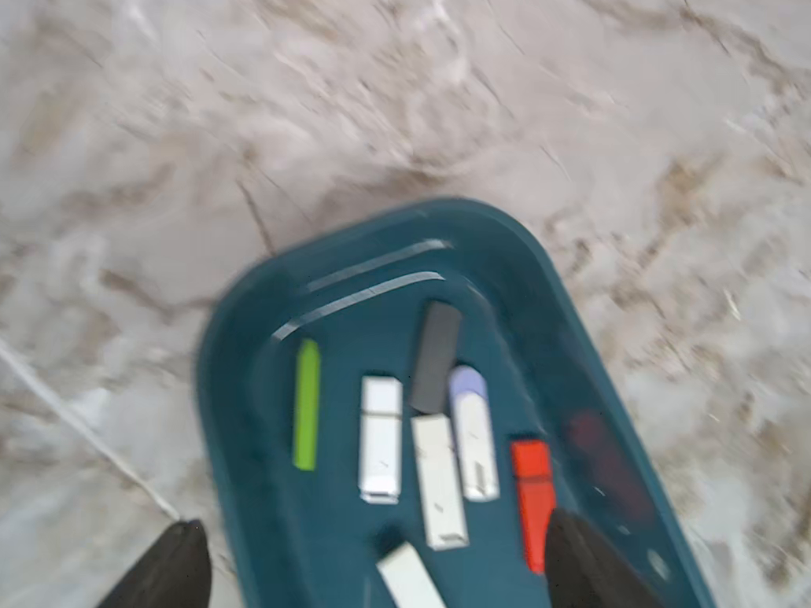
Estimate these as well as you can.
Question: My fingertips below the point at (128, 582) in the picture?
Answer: no

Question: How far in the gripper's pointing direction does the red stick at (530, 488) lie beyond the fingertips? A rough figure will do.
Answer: 12 centimetres

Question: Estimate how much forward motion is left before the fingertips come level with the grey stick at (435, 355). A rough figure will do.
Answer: 16 centimetres

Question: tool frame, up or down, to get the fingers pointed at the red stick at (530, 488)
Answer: down

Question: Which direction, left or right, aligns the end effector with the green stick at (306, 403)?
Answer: left

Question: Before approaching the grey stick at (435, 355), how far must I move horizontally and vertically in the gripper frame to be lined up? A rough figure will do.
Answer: 3 centimetres to the right, 9 centimetres down

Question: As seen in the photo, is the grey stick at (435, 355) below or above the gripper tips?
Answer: above

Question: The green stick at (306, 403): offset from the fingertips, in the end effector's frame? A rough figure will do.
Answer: 4 centimetres to the left, 10 centimetres down, 14 centimetres forward

